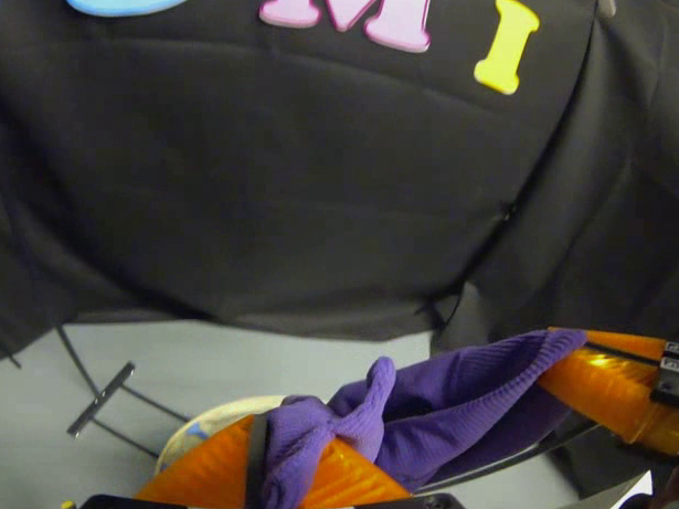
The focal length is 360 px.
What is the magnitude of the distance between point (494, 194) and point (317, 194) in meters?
0.550

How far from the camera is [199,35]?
1.593 feet

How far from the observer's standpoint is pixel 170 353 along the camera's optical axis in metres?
0.935

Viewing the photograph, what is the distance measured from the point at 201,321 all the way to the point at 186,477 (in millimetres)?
1056

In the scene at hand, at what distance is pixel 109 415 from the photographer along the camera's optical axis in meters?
0.719

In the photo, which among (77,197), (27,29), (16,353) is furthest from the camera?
(16,353)

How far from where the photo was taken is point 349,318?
116.3 cm

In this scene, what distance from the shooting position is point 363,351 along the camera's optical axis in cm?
114.3

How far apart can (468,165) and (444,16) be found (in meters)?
0.442

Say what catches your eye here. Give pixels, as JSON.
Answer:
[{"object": "purple garment", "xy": [449, 400]}]

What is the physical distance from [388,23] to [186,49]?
401 mm

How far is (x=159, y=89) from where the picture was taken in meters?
0.533

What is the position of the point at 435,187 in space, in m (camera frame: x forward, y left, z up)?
(0.900, -0.259, 0.199)

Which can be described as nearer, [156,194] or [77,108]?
[77,108]

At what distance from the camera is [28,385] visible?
2.209 ft

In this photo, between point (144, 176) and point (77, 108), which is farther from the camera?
point (144, 176)

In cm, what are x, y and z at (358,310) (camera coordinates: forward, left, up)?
(117.9, -6.7, -21.5)

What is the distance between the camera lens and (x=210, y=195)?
2.392 feet
